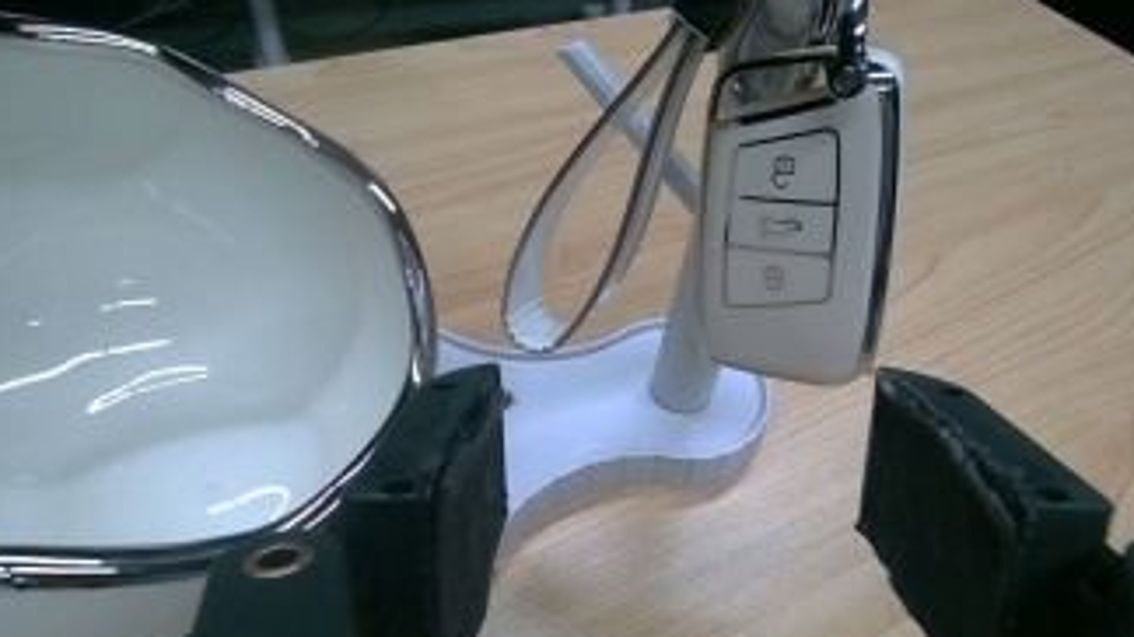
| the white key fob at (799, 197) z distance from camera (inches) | 5.7 |
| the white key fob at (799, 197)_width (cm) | 3.8 |
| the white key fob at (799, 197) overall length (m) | 0.058 |
